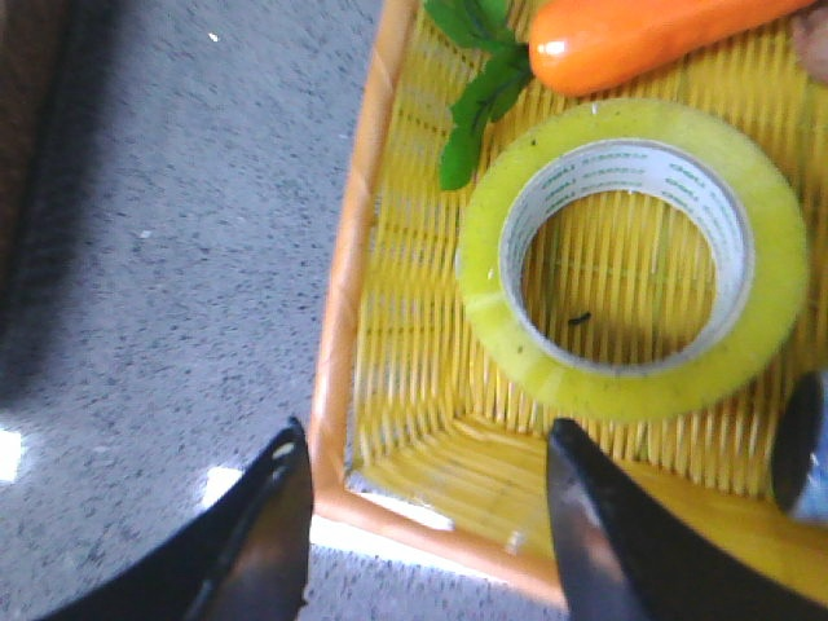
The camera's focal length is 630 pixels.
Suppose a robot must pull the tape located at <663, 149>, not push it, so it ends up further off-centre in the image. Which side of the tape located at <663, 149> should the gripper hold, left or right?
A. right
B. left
A. right
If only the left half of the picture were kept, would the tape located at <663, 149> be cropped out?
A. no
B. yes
B. yes
